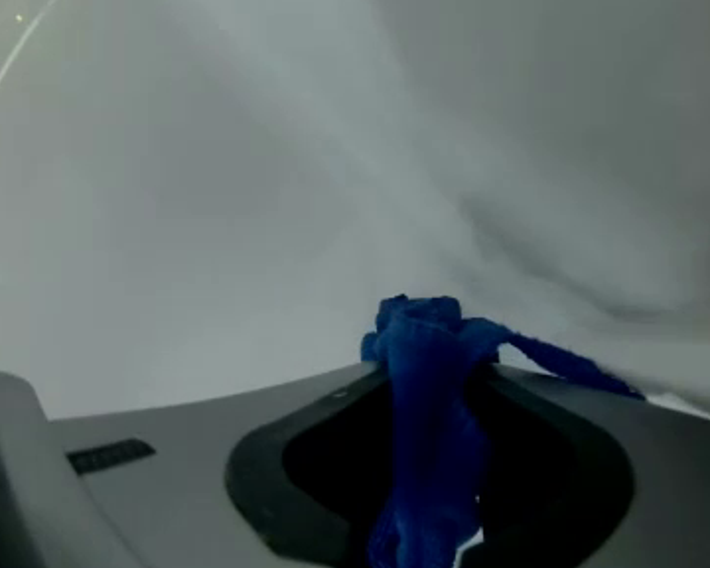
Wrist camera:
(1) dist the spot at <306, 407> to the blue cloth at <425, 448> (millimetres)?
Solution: 44mm
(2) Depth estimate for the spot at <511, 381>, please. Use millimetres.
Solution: 80mm
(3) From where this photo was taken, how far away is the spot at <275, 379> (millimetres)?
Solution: 175mm
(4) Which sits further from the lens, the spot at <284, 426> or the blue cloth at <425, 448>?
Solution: the blue cloth at <425, 448>
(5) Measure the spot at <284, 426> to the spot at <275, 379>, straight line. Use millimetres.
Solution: 110mm
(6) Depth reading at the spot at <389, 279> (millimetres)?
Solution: 160mm
